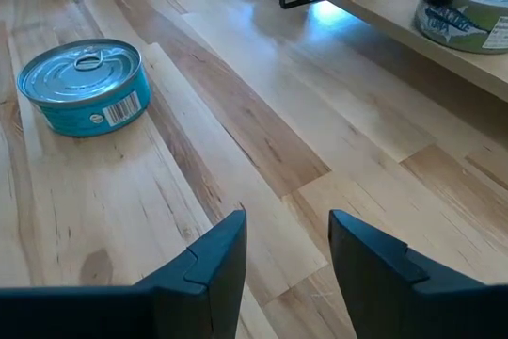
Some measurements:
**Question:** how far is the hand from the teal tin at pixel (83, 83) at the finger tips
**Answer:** 188 mm.

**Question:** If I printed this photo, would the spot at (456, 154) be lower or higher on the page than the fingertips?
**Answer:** Higher.

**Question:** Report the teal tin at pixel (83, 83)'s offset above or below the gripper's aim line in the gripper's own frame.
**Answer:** 38 mm up.

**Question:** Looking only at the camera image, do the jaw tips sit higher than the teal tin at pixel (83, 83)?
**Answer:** No.

